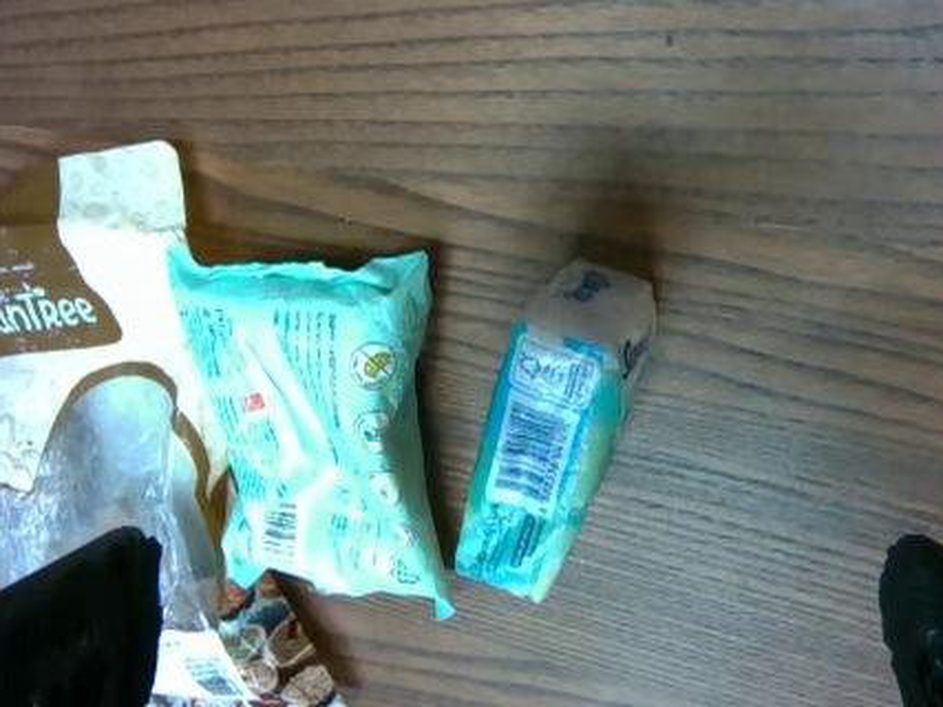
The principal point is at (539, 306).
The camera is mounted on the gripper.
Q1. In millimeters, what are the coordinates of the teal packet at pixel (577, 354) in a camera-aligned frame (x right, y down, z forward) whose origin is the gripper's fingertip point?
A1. (8, -25, 54)

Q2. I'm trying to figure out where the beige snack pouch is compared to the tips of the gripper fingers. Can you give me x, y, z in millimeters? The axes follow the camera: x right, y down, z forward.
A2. (-177, -33, 153)

